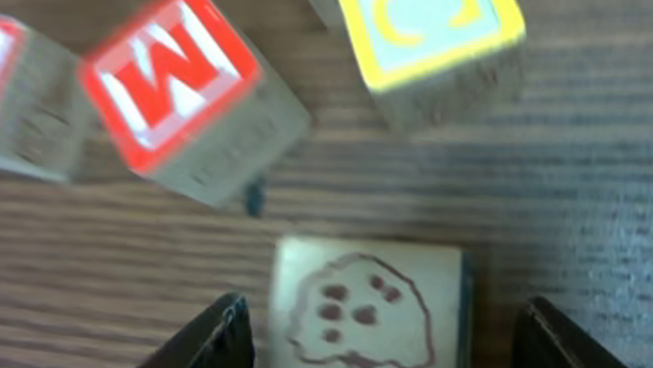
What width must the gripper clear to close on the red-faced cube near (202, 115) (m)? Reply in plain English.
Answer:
The estimated width of the red-faced cube near (202, 115) is 0.031 metres.
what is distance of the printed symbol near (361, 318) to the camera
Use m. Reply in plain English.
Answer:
From the viewpoint of this photo, the printed symbol near (361, 318) is 0.088 metres away.
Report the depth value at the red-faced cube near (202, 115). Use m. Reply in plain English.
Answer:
Measured from the camera, the red-faced cube near (202, 115) is 0.105 metres away.
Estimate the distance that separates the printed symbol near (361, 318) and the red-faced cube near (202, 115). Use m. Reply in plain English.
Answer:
Between the printed symbol near (361, 318) and the red-faced cube near (202, 115), the distance is 0.046 metres.
